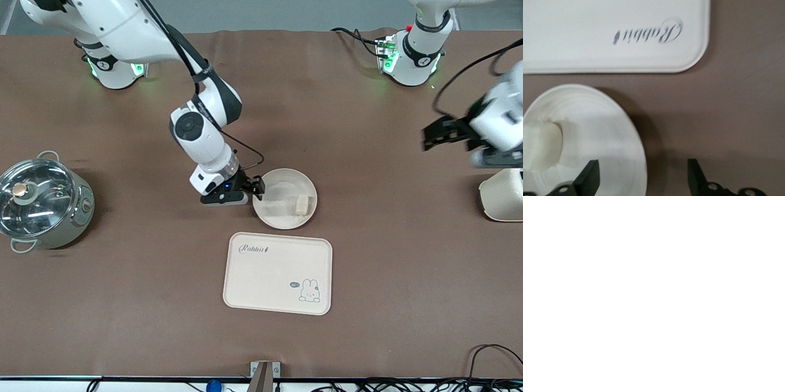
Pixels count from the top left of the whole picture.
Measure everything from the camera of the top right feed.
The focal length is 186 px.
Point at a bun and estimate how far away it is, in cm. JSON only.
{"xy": [539, 146], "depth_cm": 23.2}
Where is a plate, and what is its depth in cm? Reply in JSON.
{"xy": [587, 121], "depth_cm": 24.4}
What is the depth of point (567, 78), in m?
0.259
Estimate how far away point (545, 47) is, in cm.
26.3
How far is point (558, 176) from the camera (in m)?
0.263
